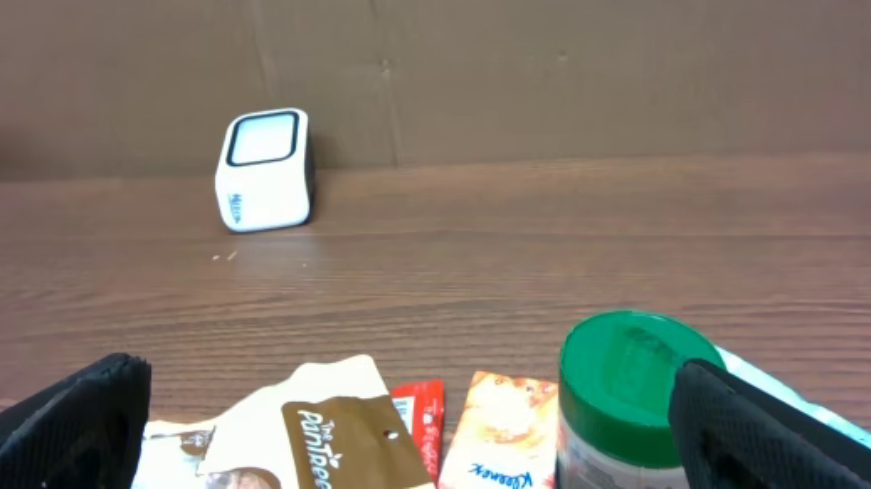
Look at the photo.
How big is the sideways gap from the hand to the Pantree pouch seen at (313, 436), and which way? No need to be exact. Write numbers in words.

Left: two inches

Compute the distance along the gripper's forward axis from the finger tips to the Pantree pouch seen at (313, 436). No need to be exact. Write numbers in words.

Five inches

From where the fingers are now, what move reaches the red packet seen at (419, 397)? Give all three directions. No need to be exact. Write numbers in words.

Right: zero inches, then down: seven inches, then forward: seven inches

